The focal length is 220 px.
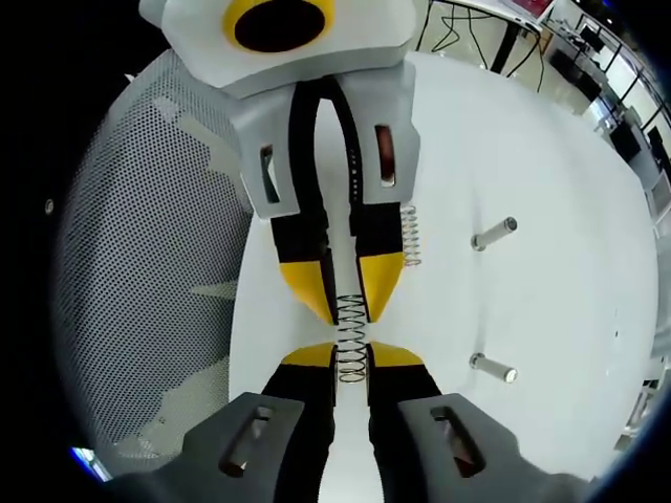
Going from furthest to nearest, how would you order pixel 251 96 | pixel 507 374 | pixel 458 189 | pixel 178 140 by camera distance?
pixel 458 189
pixel 178 140
pixel 507 374
pixel 251 96

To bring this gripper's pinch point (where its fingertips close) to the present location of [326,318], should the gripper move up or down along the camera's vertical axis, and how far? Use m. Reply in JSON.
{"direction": "up", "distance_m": 0.025}

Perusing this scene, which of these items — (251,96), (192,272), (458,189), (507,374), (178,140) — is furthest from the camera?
(458,189)

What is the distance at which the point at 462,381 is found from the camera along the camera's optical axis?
0.500 ft

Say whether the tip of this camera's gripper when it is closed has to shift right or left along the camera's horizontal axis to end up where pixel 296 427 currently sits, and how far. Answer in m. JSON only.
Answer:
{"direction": "left", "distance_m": 0.017}

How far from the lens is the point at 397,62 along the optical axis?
0.062 metres

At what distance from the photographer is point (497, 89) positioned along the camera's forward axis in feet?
0.794

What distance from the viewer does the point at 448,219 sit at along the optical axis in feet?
0.628

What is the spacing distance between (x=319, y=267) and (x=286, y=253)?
0.017 m

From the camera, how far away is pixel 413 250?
0.610 feet

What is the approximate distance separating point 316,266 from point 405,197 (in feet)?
0.166

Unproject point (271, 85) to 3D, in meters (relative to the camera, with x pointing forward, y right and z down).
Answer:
(0.067, -0.029, -0.065)

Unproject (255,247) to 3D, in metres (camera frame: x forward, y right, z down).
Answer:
(0.202, -0.084, -0.001)

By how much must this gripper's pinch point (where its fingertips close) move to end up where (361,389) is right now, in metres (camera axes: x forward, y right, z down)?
(0.035, 0.011, 0.057)

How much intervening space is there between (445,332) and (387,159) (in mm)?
152

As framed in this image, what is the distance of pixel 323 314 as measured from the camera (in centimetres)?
11.3

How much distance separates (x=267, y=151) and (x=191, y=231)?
0.139 m

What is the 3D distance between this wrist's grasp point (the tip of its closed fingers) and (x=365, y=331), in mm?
50

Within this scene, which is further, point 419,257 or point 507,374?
point 419,257

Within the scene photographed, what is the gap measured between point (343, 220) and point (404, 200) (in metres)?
0.113

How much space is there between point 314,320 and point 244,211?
0.142 m

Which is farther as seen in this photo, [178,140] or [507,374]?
[178,140]

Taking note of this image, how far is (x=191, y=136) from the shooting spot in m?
0.150

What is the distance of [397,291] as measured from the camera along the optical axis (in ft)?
0.588

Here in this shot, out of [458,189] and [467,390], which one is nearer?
[467,390]

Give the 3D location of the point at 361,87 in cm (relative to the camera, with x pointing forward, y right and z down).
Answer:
(7.1, 0.7, -6.3)

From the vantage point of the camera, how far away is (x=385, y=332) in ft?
0.562
